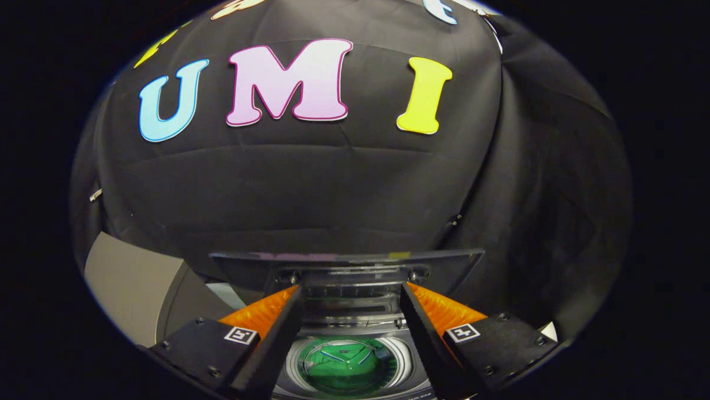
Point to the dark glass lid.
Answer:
(350, 262)

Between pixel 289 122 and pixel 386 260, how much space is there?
1.608 feet

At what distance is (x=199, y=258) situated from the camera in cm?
68.2

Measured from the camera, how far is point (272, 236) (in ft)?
2.27

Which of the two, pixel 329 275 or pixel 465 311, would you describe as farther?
pixel 329 275

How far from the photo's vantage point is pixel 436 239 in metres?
0.88

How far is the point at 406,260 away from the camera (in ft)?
0.66

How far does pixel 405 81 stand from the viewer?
471 millimetres

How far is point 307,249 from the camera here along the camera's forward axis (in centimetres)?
75.6

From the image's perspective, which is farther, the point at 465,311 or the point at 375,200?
the point at 375,200

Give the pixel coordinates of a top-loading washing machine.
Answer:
(303, 398)

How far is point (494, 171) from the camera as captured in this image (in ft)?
2.04

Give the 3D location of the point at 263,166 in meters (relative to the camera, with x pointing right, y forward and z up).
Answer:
(-0.278, 0.545, 0.120)

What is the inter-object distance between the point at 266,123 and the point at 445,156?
0.60 meters

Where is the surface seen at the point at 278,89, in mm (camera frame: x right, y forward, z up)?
(-209, 427, 352)

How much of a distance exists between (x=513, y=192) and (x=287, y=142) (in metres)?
0.80

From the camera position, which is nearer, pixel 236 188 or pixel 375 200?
pixel 236 188

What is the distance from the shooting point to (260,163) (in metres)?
0.54

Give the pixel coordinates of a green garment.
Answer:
(345, 364)

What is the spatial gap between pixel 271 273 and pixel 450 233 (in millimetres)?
880
